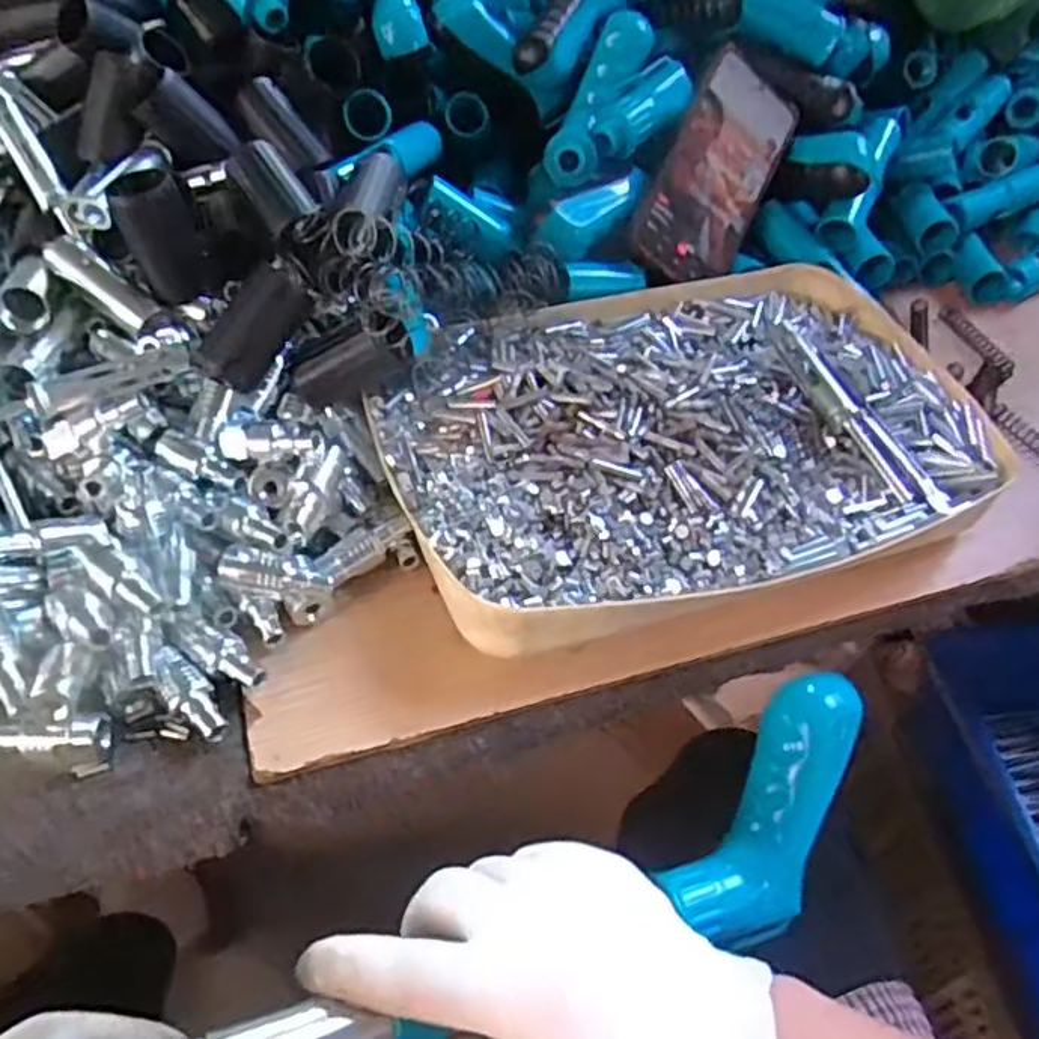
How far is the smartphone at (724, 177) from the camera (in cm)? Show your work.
Edge pixels: (762, 78), (661, 279)
Physical size across the view ~ 15.1 cm
Size in the image = sqrt((762 - 661)**2 + (279 - 78)**2) = 225 px
Focal length ~ 850 px
Depth = focal length * physical size / size in the image = 850 * 15.1 / 225 = 57.0 cm
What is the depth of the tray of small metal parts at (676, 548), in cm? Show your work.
Edge pixels: (413, 532), (948, 374)
Physical size across the view ~ 31.7 cm
Size in the image = sqrt((948 - 413)**2 + (532 - 374)**2) = 558 px
Depth = focal length * physical size / size in the image = 850 * 31.7 / 558 = 48.3 cm
